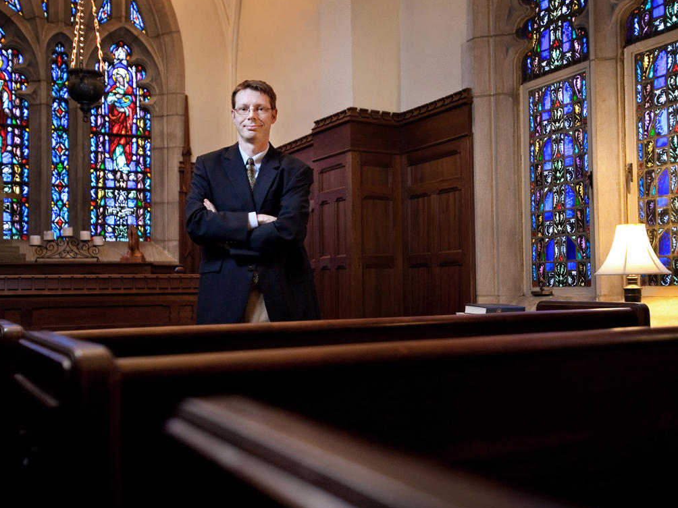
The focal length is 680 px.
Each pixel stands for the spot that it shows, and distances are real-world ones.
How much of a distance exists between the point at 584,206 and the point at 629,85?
107 centimetres

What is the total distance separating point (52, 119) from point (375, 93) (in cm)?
568

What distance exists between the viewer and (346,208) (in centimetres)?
768

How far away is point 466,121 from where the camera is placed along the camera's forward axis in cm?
686

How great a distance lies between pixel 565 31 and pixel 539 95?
61 centimetres

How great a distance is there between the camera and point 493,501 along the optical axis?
1.05ft

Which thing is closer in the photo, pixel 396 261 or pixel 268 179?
pixel 268 179

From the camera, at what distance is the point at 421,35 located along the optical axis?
760cm

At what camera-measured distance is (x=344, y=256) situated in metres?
7.68

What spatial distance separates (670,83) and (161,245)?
26.3ft

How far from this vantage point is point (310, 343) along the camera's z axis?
151cm

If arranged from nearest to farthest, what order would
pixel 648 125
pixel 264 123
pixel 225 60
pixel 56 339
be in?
1. pixel 56 339
2. pixel 264 123
3. pixel 648 125
4. pixel 225 60

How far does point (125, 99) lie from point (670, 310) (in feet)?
29.7

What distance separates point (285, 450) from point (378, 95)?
766cm

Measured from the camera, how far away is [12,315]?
594 centimetres

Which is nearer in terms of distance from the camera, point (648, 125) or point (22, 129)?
point (648, 125)

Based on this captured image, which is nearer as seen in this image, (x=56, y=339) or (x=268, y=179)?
(x=56, y=339)

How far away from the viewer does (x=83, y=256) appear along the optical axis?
986cm

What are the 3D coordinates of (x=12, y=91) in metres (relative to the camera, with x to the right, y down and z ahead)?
(-5.02, -2.50, 10.48)

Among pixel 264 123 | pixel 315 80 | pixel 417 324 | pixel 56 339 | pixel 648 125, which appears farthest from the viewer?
pixel 315 80

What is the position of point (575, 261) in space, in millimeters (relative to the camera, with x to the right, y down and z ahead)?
(2095, 66, 6021)

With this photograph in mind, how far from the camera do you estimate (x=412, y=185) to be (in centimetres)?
765

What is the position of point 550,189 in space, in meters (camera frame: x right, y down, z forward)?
(1.96, -0.60, 6.30)
